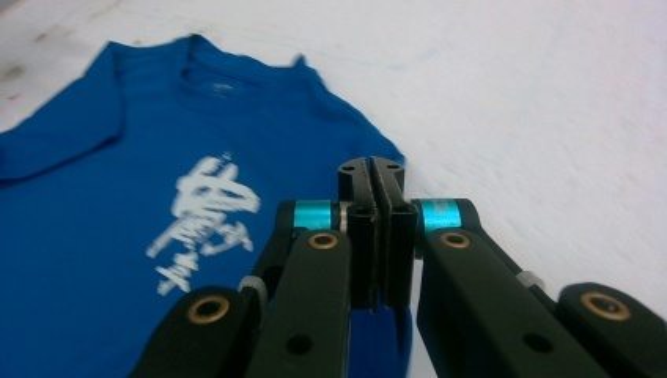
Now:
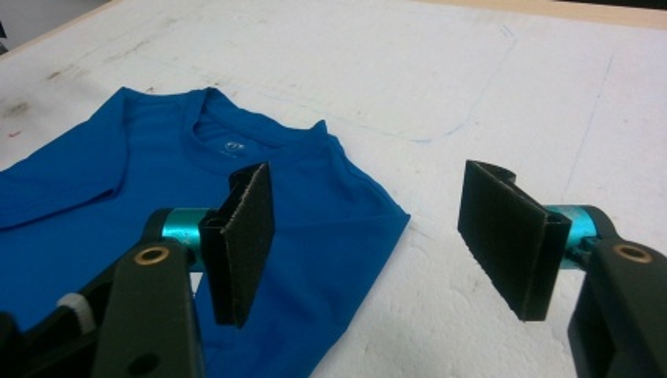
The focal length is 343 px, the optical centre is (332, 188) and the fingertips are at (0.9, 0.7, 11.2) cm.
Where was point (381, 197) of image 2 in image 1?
[361, 121]
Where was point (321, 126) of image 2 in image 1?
[301, 62]
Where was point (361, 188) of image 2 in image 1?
[341, 113]
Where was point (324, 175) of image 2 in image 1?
[307, 106]
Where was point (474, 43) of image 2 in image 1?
out of view
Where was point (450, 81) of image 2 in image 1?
[425, 7]
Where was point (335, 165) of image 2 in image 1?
[317, 96]
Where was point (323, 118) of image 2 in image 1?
[303, 54]
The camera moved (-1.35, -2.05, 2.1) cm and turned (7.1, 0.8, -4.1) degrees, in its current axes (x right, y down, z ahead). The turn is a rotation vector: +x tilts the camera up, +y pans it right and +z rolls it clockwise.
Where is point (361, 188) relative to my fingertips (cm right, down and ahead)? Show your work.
Same point in image 1: (341, 113)
Lens distortion: small
Corrected for the turn = (341, 113) rotated by (-7.1, -0.8, 4.1) degrees = (340, 157)
Parallax in y = 157 - 188 = -31 px
Pixels from centre = 157 - 188 = -31 px
Depth = (focal length × move down - pixels from centre × move ahead) / parallax = (343 × (-2.05) - (-31) × 2.1) / (-31) = (-703.15 - (-65.1)) / (-31) = -638.05 / (-31) = 20.6 cm
Right of the camera = (x - centre x) × depth / focal length = (361 - 332) × 20.6 / 343 = 1.7 cm
Down from the camera = (y - centre y) × depth / focal length = (188 - 188) × 20.6 / 343 = 0.0 cm
From the fingertips = (right, down, depth) - fingertips = (1.7, 0.0, 20.6) - (0.9, 0.7, 11.2) = (0.8, -0.7, 9.4) cm
If I closed now, would that point be between the fingertips? no
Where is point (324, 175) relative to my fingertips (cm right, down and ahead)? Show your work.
Same point in image 1: (307, 106)
Lens distortion: small
Corrected for the turn = (307, 106) rotated by (-7.1, -0.8, 4.1) degrees = (307, 148)
Parallax in y = 148 - 175 = -27 px
Pixels from centre = 148 - 188 = -40 px
Depth = (focal length × move down - pixels from centre × move ahead) / parallax = (343 × (-2.05) - (-40) × 2.1) / (-27) = (-703.15 - (-84)) / (-27) = -619.15 / (-27) = 22.9 cm
Right of the camera = (x - centre x) × depth / focal length = (324 - 332) × 22.9 / 343 = -0.5 cm
Down from the camera = (y - centre y) × depth / focal length = (175 - 188) × 22.9 / 343 = -0.9 cm
From the fingertips = (right, down, depth) - fingertips = (-0.5, -0.9, 22.9) - (0.9, 0.7, 11.2) = (-1.4, -1.6, 11.7) cm
If I closed now, would that point be between the fingertips? no
